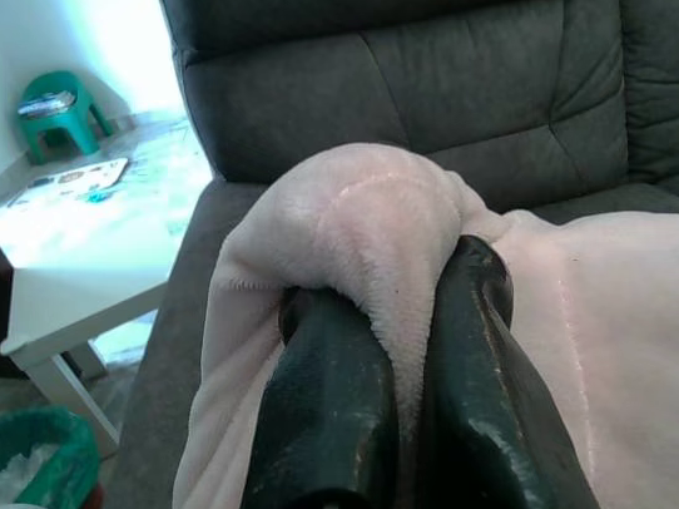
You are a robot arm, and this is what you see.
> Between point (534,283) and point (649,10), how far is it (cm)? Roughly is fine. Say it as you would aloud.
ninety centimetres
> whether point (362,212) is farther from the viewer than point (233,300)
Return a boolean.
false
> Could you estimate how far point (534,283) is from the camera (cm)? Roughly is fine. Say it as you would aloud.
eleven centimetres
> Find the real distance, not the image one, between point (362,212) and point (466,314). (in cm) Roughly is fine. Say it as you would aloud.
two centimetres
